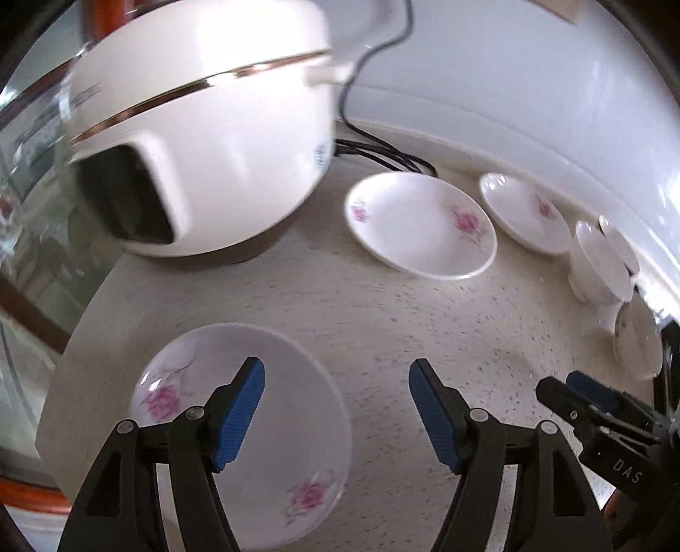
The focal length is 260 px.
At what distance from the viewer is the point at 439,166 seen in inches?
14.26

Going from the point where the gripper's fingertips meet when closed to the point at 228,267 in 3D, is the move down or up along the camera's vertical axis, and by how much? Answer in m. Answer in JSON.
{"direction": "up", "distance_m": 0.059}

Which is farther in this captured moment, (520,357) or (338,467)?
(520,357)

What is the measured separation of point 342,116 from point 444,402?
41.1cm

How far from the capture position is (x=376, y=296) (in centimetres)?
24.6

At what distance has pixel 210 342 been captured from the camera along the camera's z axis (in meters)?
0.189

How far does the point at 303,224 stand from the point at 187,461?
0.276 meters

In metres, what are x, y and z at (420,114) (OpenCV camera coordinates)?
(0.124, -0.263, 0.309)

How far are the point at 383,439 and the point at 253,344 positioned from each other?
123 mm

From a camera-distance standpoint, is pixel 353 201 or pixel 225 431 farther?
pixel 353 201

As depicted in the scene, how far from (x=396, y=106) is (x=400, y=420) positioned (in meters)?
0.399

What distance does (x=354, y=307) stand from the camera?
0.239 meters

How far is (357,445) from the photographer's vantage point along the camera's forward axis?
0.172m

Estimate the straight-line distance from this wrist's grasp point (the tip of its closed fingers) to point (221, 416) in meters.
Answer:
0.071

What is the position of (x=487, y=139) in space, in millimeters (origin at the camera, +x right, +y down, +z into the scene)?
(229, -231, 300)

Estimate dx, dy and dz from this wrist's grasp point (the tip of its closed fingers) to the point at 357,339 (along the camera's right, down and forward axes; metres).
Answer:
(0.018, 0.007, 0.090)

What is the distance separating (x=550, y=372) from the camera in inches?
7.76

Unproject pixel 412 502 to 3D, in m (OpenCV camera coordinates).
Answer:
(0.057, 0.159, 0.143)

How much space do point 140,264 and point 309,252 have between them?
0.216m

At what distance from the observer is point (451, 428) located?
2.60 inches

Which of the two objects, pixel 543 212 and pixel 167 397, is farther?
pixel 543 212

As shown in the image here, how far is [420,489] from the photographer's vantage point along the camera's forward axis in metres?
0.148

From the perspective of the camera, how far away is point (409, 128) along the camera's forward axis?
33.4 cm

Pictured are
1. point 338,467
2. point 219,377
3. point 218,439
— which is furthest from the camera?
point 219,377

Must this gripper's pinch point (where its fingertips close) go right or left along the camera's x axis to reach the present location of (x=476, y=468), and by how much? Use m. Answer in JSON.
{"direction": "right", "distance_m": 0.036}

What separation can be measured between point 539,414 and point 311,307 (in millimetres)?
250

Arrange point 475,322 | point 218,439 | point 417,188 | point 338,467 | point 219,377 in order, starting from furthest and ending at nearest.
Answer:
point 417,188
point 475,322
point 219,377
point 338,467
point 218,439
